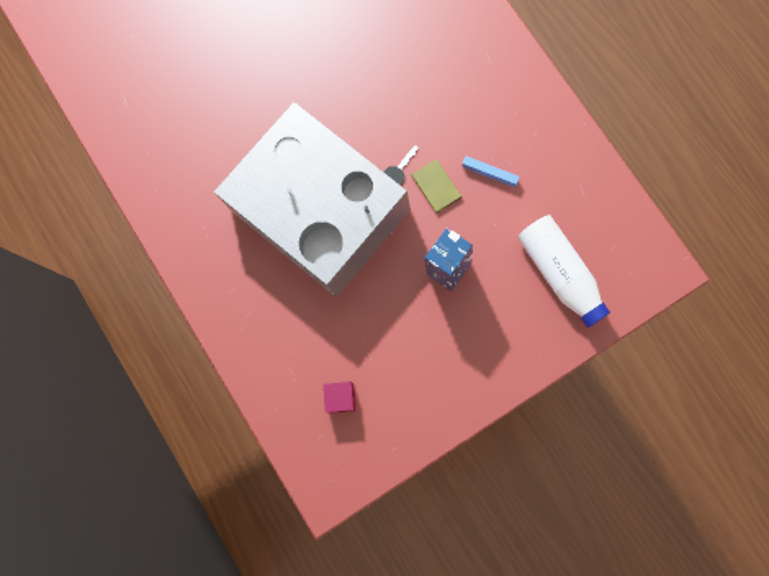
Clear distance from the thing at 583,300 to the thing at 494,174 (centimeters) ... 5.2 cm
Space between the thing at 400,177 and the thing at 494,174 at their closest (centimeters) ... 5.5 cm
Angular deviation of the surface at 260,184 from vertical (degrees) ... 90°
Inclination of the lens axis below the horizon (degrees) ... 79°
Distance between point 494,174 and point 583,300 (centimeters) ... 17.4 cm
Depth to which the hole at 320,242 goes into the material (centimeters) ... 2.8 cm
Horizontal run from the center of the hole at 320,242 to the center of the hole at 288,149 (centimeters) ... 10.8 cm
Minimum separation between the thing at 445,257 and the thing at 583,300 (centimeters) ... 5.6 cm
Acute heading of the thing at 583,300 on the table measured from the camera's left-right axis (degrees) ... 58°
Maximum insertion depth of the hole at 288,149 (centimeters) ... 0.3 cm
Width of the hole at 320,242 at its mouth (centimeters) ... 4.6 cm
